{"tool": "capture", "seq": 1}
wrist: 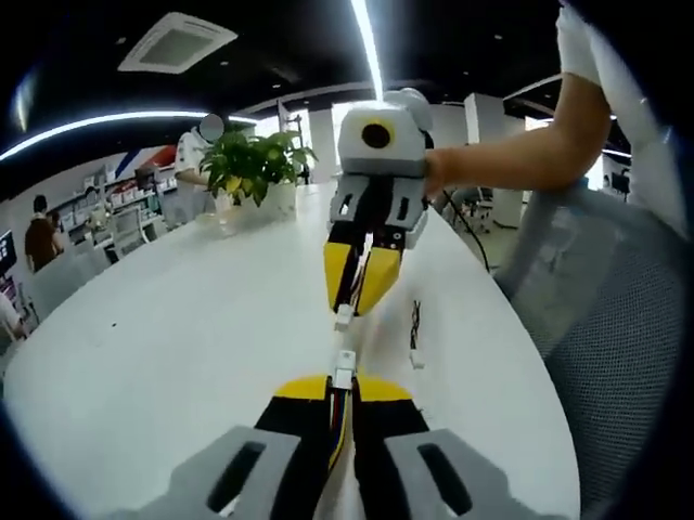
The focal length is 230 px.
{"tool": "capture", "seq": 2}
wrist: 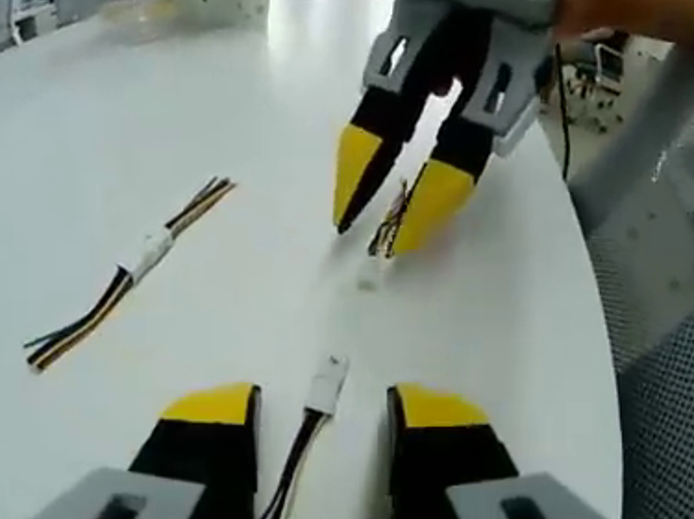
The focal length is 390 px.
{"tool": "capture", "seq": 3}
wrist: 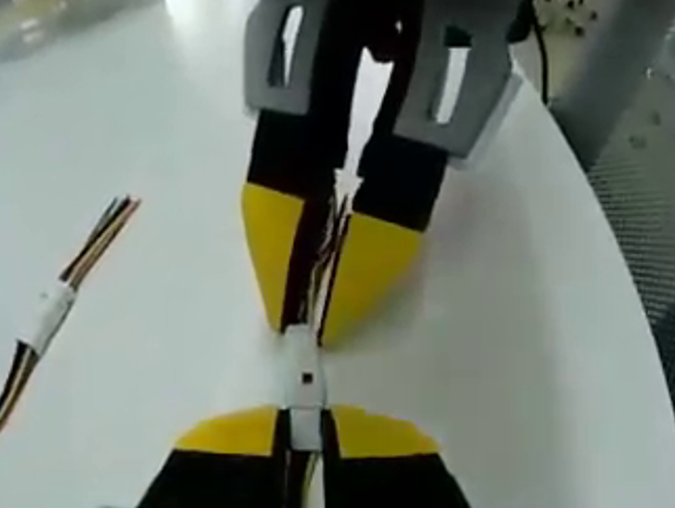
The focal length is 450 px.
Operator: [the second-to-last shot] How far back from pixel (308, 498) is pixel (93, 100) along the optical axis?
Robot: 221 millimetres
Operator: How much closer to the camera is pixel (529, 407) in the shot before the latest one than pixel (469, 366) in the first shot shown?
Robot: 23 millimetres
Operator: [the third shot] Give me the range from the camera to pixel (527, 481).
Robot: 111 millimetres
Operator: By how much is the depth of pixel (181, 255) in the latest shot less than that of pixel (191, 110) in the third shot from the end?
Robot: 2904 millimetres
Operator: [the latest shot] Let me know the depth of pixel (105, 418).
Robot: 130 millimetres
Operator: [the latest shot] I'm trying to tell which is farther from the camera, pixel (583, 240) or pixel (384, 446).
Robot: Pixel (583, 240)
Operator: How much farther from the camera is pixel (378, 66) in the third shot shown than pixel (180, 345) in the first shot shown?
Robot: 96 millimetres
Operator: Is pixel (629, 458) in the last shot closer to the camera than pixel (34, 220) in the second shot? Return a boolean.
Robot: True
